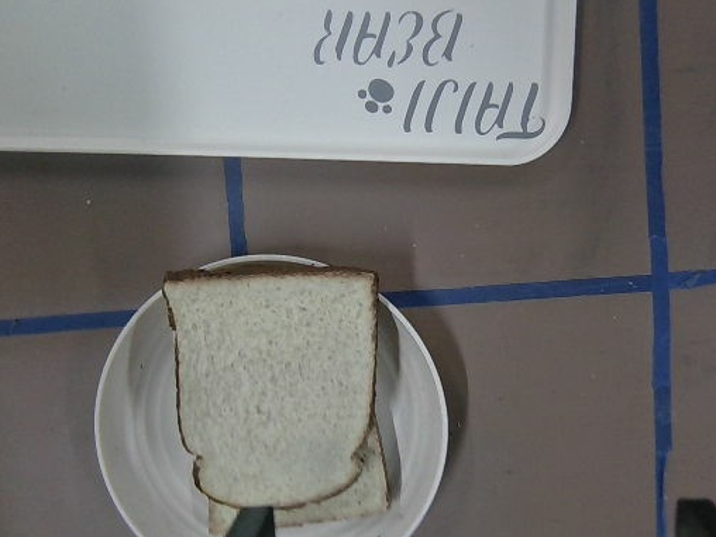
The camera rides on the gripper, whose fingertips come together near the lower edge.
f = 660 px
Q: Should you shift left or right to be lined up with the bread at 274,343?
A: left
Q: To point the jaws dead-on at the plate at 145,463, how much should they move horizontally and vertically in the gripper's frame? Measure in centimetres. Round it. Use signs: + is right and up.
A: (-18, -7)
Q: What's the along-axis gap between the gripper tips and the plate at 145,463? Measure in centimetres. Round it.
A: 22
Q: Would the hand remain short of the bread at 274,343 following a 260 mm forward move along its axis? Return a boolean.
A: False
